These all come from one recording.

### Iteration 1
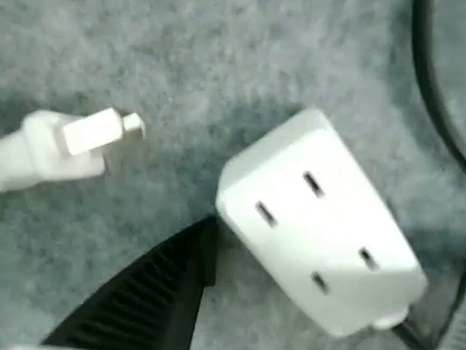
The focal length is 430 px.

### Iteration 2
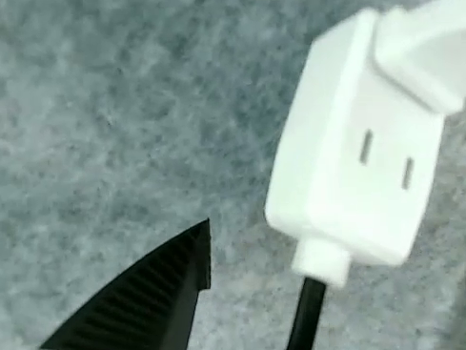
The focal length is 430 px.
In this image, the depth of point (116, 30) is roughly 3.8 inches.
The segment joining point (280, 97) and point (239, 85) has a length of 0.4 inches.
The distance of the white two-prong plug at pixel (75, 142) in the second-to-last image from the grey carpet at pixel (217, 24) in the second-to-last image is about 1.6 inches.
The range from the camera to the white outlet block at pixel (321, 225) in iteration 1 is 3.5 inches.
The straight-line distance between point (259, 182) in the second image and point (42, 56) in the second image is 2.6 inches.
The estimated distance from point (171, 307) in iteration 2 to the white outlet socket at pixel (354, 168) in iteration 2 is 2.0 inches.
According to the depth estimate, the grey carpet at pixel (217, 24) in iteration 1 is 3.7 inches from the camera.
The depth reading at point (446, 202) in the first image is 4.1 inches.
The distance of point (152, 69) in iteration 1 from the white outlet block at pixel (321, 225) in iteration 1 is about 2.0 inches.
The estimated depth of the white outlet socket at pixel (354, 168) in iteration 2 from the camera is 3.4 inches.
